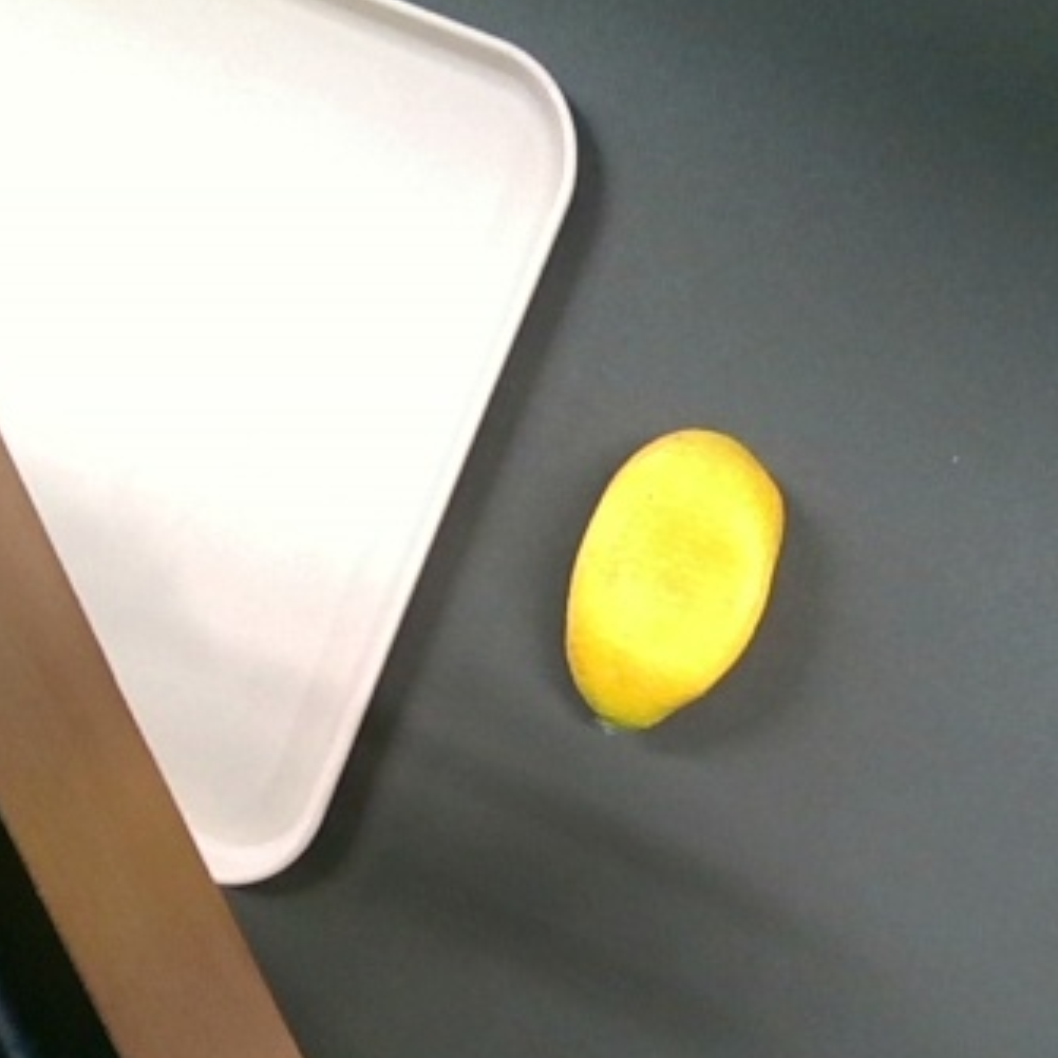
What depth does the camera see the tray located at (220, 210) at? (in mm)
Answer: About 373 mm
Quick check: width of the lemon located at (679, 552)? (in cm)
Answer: About 5.2 cm
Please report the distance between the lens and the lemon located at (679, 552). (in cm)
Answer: About 32.9 cm
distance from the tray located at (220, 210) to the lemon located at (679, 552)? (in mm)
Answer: About 183 mm
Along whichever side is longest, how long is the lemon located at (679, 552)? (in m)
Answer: About 0.085 m
